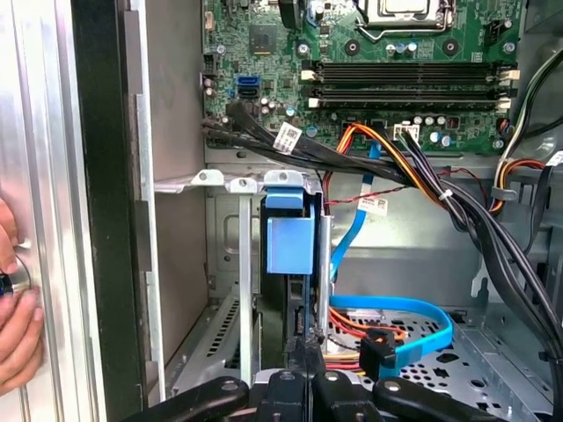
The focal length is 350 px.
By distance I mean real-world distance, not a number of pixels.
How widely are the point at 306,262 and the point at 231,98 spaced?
17.8cm

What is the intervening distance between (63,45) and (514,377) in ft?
1.467

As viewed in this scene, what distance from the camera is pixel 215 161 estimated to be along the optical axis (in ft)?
0.997

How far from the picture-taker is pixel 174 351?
22.9 centimetres

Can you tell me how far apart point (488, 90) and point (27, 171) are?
413mm

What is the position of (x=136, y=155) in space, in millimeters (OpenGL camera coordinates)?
(-60, 26, -146)

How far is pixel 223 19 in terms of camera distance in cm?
27.6

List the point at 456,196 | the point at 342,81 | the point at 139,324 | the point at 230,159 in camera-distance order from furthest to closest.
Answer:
the point at 230,159 > the point at 342,81 > the point at 456,196 > the point at 139,324

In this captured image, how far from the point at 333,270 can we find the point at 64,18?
319mm

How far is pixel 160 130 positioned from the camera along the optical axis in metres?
0.213

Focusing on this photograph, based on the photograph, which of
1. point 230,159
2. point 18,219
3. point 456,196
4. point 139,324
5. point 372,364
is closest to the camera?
point 372,364

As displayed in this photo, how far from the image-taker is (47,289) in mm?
355

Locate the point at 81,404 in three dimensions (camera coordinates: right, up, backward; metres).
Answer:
(-0.213, -0.202, -0.368)

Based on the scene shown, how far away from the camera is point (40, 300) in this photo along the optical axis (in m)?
0.355

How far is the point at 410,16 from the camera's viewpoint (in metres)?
0.261

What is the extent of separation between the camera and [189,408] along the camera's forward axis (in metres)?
0.093

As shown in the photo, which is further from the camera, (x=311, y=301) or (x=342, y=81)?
(x=342, y=81)

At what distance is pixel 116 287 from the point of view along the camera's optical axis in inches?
5.96

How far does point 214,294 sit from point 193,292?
0.053 metres

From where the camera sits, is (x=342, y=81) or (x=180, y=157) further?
(x=342, y=81)

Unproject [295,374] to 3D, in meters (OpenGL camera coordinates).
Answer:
(0.005, -0.053, -0.115)

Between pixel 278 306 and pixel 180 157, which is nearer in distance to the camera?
pixel 278 306

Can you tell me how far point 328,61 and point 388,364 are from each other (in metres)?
0.230
